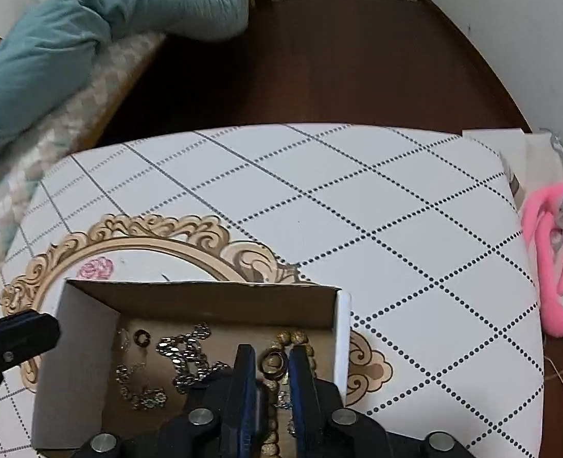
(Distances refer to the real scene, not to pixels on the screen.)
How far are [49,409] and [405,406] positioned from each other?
0.234 m

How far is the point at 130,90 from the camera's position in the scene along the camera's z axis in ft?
2.146

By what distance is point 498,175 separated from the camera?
25.2 cm

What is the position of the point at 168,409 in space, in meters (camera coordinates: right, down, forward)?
(-0.081, 0.126, 0.188)

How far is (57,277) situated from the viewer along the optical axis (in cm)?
26.5

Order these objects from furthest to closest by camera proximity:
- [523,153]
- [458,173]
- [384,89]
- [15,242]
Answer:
[384,89] → [523,153] → [15,242] → [458,173]

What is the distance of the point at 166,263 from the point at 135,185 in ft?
0.361

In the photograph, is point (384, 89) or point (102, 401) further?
point (384, 89)

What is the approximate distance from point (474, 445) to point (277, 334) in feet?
0.536

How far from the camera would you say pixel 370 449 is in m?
0.058

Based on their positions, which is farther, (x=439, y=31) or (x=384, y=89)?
(x=439, y=31)

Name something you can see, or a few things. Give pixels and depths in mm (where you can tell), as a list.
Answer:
- cardboard box (201, 293): 170 mm
- bead bracelet (289, 339)
- ring (274, 362)
- silver chain (183, 355)

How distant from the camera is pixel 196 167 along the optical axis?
0.303 m

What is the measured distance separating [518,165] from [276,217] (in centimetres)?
60.9

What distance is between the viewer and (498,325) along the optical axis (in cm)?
18.6

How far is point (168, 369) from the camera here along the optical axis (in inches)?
8.01

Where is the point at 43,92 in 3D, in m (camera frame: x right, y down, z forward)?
(-0.385, -0.245, 0.382)

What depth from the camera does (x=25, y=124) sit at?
38.2cm
